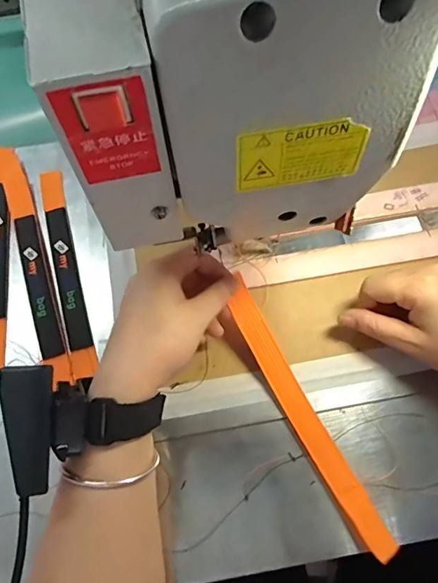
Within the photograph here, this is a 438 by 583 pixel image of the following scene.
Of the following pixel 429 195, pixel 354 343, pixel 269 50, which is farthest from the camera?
pixel 429 195

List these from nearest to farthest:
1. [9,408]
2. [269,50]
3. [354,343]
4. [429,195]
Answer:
[269,50] < [9,408] < [354,343] < [429,195]

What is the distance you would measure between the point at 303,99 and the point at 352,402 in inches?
9.61

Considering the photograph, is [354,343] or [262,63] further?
[354,343]

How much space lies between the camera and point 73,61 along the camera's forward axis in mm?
157

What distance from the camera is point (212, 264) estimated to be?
13.69 inches

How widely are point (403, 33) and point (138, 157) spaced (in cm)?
11.3

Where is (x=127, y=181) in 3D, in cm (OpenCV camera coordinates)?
(-4.3, -5.1, 21.2)

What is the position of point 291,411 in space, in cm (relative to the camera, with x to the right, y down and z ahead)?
(5.5, 9.0, 34.0)

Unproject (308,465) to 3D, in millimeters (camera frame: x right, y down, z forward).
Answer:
(66, 128, 334)

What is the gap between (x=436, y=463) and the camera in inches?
13.01

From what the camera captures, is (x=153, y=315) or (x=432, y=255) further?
(x=432, y=255)

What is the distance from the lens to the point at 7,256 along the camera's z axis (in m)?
0.407

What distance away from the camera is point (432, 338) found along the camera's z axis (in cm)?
30.9

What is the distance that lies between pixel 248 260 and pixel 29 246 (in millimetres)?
194

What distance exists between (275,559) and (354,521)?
0.060 meters

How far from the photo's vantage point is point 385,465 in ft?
1.097

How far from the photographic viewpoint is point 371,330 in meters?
0.335

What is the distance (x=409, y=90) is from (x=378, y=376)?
0.753 feet

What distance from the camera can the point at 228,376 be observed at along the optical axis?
1.170 ft

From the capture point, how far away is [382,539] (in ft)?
1.006

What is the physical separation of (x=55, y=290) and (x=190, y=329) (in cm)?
14.6
